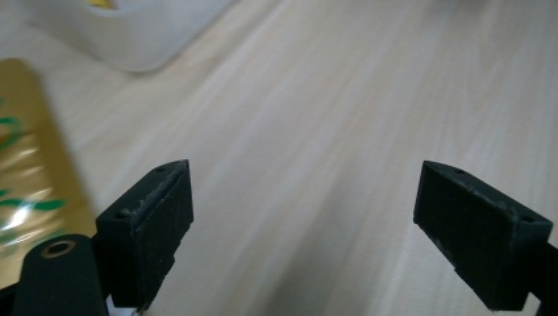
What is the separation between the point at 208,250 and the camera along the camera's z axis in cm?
13.9

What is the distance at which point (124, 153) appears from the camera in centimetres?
16.1

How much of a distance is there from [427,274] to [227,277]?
96 mm

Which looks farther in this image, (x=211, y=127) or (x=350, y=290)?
(x=211, y=127)

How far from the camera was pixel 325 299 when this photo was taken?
131 millimetres

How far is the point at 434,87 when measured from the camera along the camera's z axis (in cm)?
19.5

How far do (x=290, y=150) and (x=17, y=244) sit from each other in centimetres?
13.7

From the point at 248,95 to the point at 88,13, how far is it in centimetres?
9.1

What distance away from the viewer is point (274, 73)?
7.67 inches

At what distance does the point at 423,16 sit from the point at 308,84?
12.4cm

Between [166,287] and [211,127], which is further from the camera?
[211,127]

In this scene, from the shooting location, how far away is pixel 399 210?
6.01 inches

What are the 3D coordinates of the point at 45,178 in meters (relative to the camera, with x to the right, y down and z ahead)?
(-0.120, 0.010, 0.146)

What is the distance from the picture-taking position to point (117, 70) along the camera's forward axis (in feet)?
0.622

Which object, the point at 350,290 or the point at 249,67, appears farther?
the point at 249,67

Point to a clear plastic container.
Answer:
(125, 33)

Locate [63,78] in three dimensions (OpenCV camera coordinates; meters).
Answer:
(-0.140, -0.052, 0.185)

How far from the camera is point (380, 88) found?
0.192m
